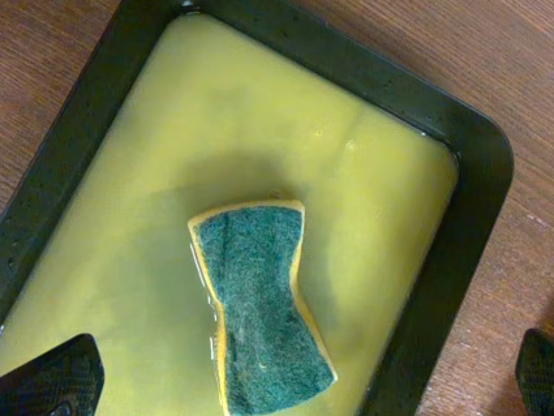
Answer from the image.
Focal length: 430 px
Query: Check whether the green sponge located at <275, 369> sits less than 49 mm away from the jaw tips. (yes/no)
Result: No
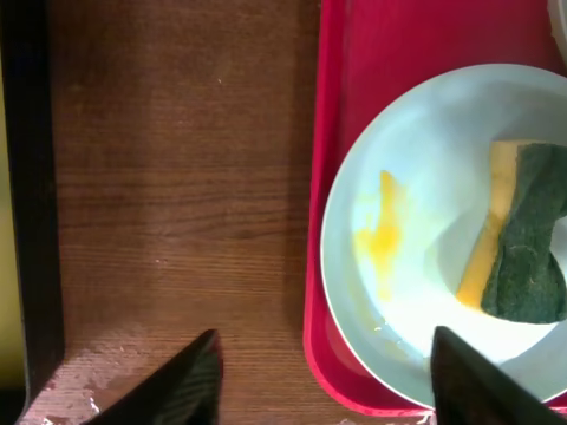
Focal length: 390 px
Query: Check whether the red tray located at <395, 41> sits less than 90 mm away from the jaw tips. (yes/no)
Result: No
